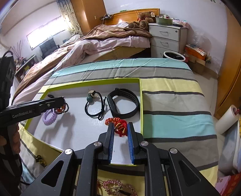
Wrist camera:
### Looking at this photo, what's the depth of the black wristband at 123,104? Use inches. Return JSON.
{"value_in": 7.2}

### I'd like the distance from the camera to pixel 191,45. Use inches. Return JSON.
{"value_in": 34.1}

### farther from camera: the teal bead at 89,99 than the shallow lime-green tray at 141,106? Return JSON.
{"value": true}

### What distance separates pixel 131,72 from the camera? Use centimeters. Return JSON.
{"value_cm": 25.7}

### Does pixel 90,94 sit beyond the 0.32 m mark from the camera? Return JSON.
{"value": false}

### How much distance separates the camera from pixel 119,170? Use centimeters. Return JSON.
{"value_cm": 10.6}

